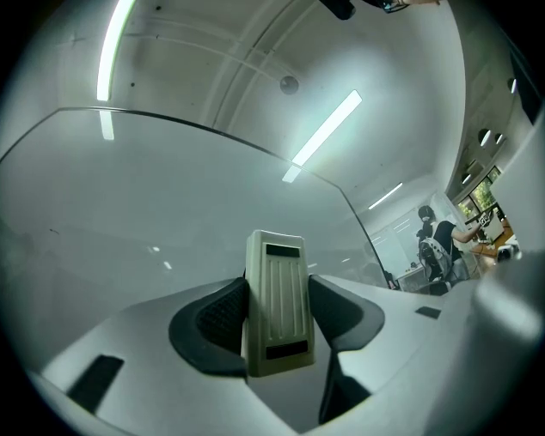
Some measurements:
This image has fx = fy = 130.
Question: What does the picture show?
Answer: A black gripper holds a pale, ridged rectangular object over a white surface, with ceiling lights above and a person in the background.

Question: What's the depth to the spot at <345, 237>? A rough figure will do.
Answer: 371 mm

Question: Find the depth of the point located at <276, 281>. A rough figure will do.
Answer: 93 mm

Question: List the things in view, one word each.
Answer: gripper, block, person, lights, ceiling, window, table

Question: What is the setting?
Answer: It is an indoor room with a white work surface and long ceiling lights.

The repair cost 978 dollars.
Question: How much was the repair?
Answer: The repair cost 978 dollars.

